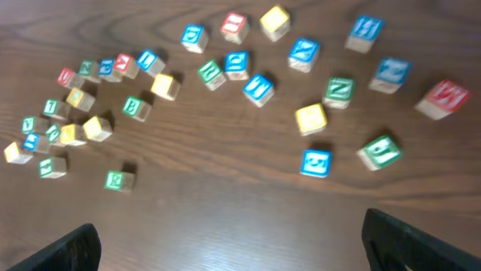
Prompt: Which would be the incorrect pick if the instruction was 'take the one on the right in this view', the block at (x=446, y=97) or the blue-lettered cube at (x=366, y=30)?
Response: the blue-lettered cube

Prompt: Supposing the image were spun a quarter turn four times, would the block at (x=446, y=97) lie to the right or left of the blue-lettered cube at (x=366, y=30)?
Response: right

